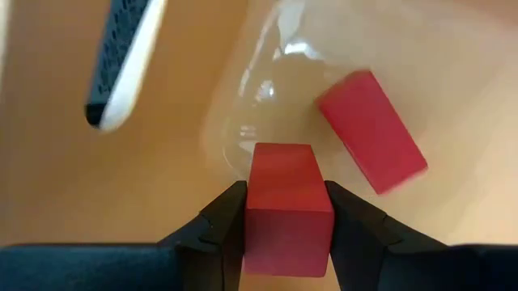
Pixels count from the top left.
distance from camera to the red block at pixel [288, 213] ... 8.3 centimeters.
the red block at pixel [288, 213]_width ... 2.7 centimeters.
